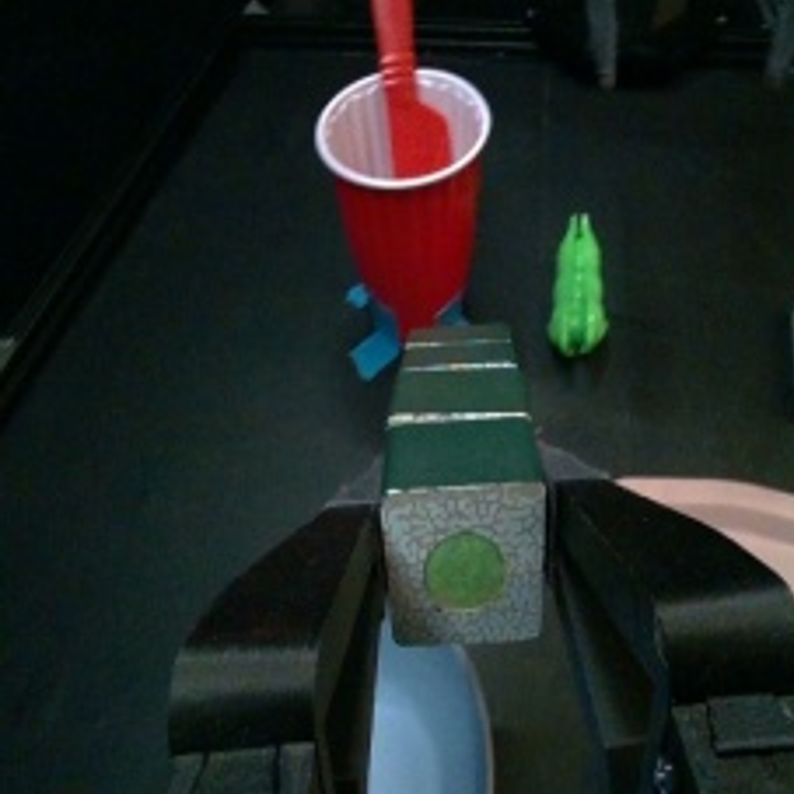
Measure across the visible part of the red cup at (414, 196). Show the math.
True size ≈ 8.0 cm
Edges: (345, 220), (481, 175)
Size in the image = √((481 - 345)² + (220 - 175)²) = 143 px
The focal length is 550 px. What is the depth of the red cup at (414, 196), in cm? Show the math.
Distance from the camera = focal length × true size / size in the image = 550 × 8.0 / 143 = 30.8 cm
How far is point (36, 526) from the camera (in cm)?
32.7
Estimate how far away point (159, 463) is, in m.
0.34
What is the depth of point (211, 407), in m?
0.36
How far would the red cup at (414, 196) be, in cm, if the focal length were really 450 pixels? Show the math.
Distance from the camera = focal length × true size / size in the image = 450 × 8.0 / 143 = 25.2 cm
